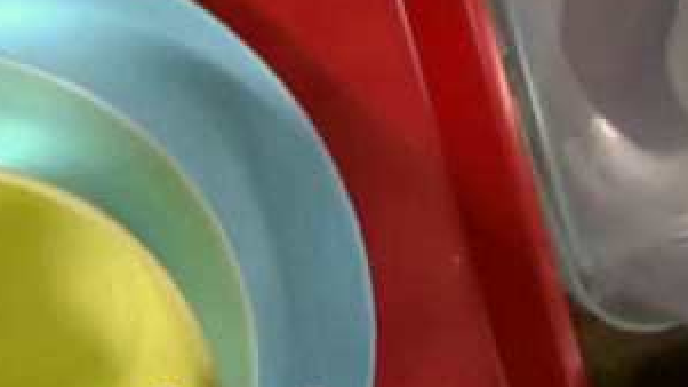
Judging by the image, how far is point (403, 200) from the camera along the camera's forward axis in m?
0.20

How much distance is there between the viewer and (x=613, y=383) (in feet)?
0.70

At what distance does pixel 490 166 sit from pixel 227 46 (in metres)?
0.07

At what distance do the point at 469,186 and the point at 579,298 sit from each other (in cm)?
4.1

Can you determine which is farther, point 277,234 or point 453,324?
point 453,324

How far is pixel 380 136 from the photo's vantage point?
19.2 centimetres

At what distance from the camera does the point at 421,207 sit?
0.20 metres

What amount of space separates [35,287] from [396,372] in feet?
0.31

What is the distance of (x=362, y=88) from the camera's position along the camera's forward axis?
0.19m

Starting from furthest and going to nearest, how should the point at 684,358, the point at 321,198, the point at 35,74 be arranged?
the point at 684,358 → the point at 321,198 → the point at 35,74

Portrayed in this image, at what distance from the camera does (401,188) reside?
19.5cm

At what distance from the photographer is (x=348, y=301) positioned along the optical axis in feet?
0.57

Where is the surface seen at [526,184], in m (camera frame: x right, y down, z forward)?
(0.044, -0.002, 0.189)

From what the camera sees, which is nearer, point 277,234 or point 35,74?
point 35,74

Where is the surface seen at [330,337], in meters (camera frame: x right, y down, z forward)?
(-0.004, 0.034, 0.177)

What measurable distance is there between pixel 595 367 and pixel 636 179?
0.05 m

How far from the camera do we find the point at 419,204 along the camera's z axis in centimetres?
19.6

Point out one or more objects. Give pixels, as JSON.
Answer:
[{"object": "clear plastic rectangular tub", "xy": [652, 97]}]
